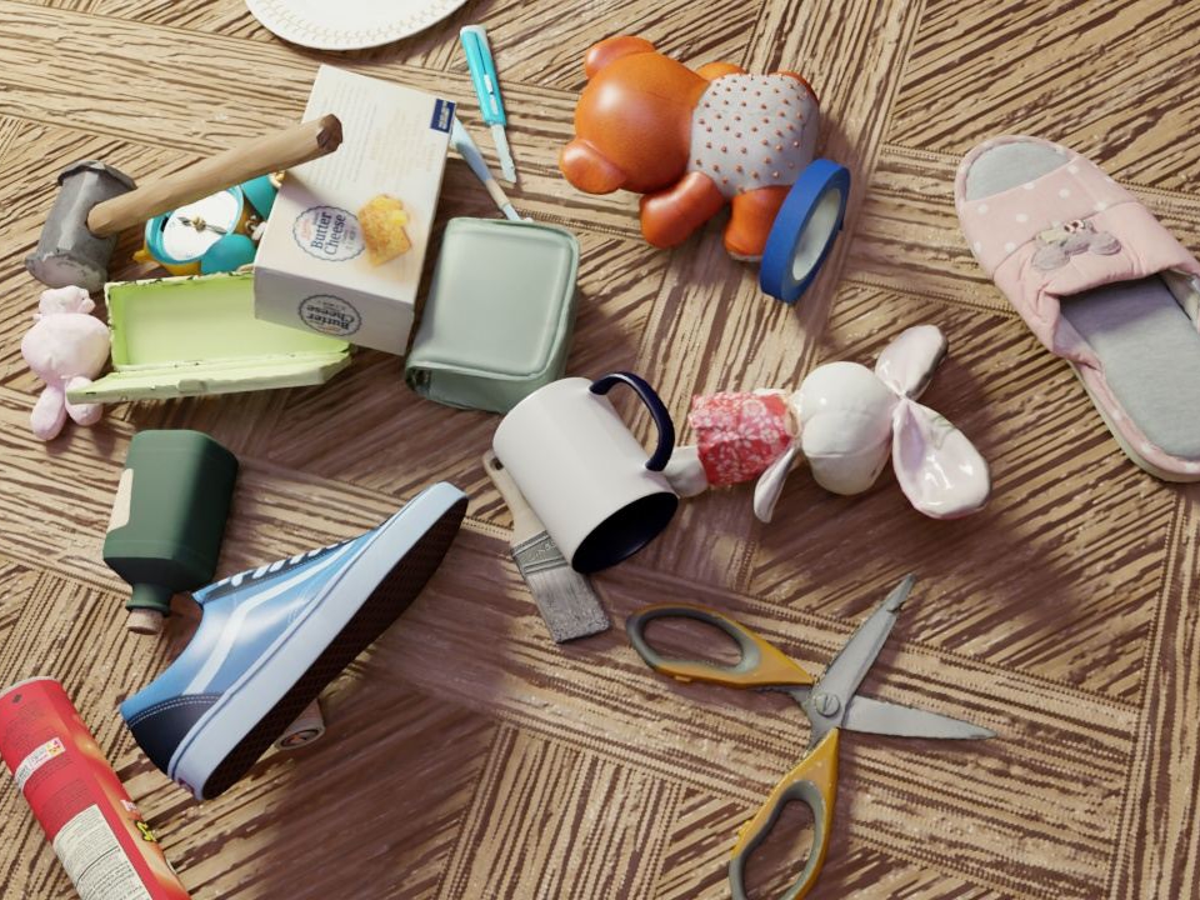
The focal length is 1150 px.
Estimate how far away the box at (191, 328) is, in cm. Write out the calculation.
Opposite edges: (70, 389), (342, 369)
Physical size across the view ≈ 19.5 cm
Size in pixels = √((342 − 70)² + (389 − 369)²) = 273 px
Depth = focal length × physical size / size in pixels = 1150 × 19.5 / 273 = 82.1 cm
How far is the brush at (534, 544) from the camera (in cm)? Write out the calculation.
Opposite edges: (484, 453), (587, 637)
Physical size across the view ≈ 13.7 cm
Size in pixels = √((587 − 484)² + (637 − 453)²) = 211 px
Depth = focal length × physical size / size in pixels = 1150 × 13.7 / 211 = 74.7 cm
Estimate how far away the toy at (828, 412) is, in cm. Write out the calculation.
Opposite edges: (682, 497), (938, 414)
Physical size across the view ≈ 16.6 cm
Size in pixels = √((938 − 682)² + (497 − 414)²) = 269 px
Depth = focal length × physical size / size in pixels = 1150 × 16.6 / 269 = 71.0 cm
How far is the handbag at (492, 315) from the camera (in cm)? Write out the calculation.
Opposite edges: (516, 220), (475, 409)
Physical size across the view ≈ 13.2 cm
Size in pixels = √((516 − 475)² + (409 − 220)²) = 193 px
Depth = focal length × physical size / size in pixels = 1150 × 13.2 / 193 = 78.7 cm
